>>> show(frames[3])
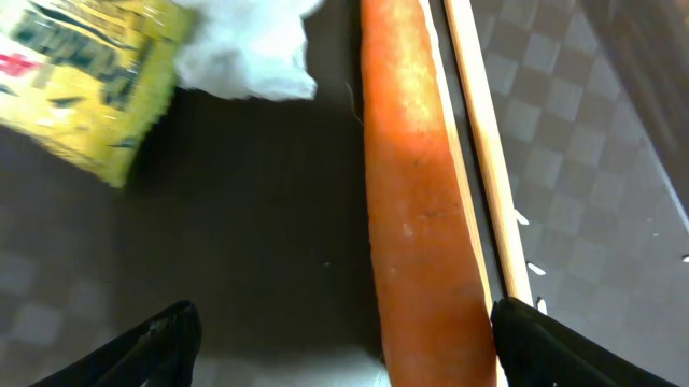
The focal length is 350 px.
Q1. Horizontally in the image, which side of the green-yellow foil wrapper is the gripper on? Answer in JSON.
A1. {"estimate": "right"}

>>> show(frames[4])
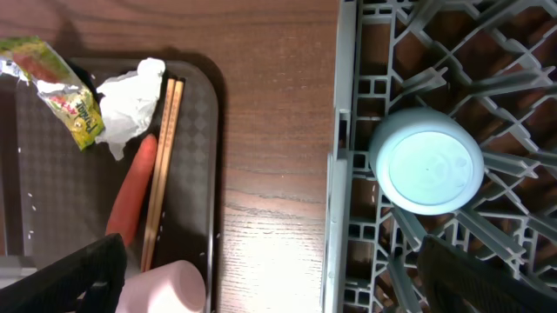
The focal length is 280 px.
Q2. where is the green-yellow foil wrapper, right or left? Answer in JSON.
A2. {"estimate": "left"}

